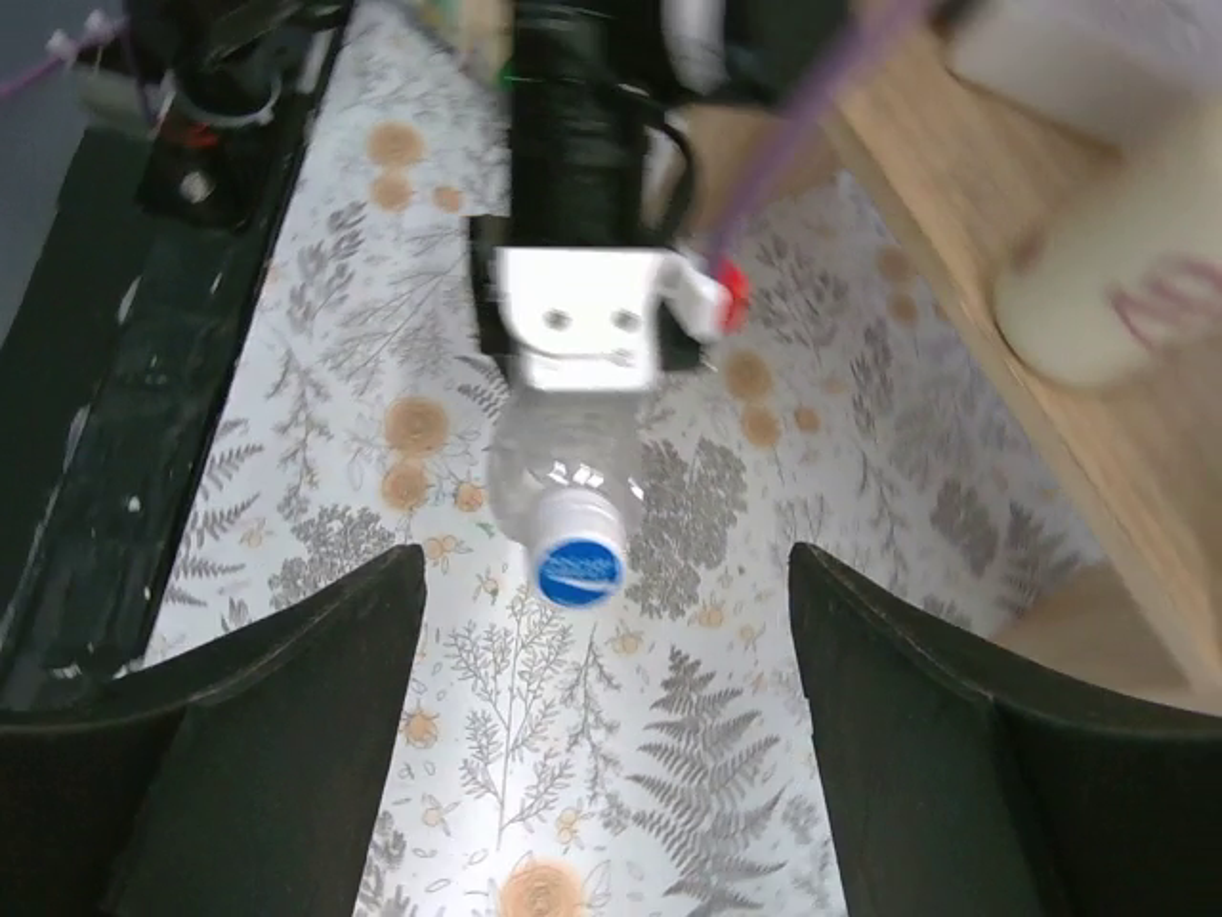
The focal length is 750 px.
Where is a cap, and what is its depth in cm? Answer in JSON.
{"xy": [579, 539], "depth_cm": 21.2}
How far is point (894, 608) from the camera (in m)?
0.108
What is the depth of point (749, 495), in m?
0.521
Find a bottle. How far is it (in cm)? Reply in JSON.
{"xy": [566, 495], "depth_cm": 22.6}
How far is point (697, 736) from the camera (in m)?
0.462
